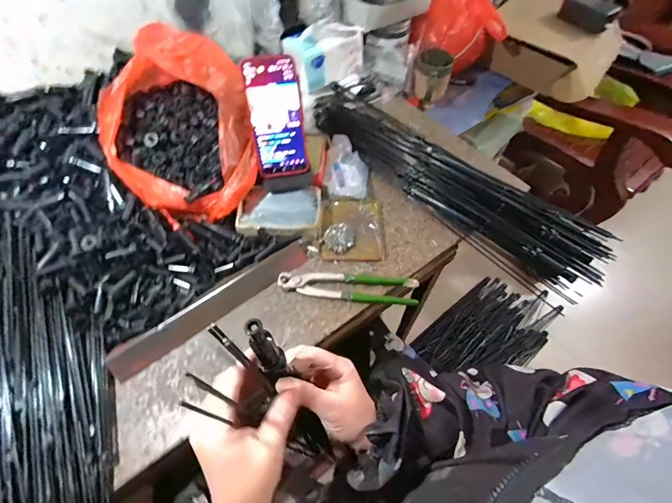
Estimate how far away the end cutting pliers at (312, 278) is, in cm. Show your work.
Edges: (278, 278), (416, 287)
True size across the view ≈ 19.9 cm
Size in pixels = √((416 - 278)² + (287 - 278)²) = 138 px
Focal length ≈ 340 px
Depth = focal length · true size / size in pixels = 340 · 19.9 / 138 = 49.0 cm
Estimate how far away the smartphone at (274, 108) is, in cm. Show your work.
Edges: (266, 55), (288, 176)
True size across the view ≈ 18.2 cm
Size in pixels = √((288 - 266)² + (176 - 55)²) = 123 px
Depth = focal length · true size / size in pixels = 340 · 18.2 / 123 = 50.3 cm
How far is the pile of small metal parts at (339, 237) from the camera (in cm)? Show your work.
Edges: (339, 223), (339, 255)
True size across the view ≈ 5.1 cm
Size in pixels = 255 - 223 = 32 px
Depth = focal length · true size / size in pixels = 340 · 5.1 / 32 = 54.2 cm
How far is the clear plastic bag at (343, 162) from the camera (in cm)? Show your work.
Edges: (345, 135), (345, 197)
True size across the view ≈ 11.1 cm
Size in pixels = 197 - 135 = 62 px
Depth = focal length · true size / size in pixels = 340 · 11.1 / 62 = 60.9 cm
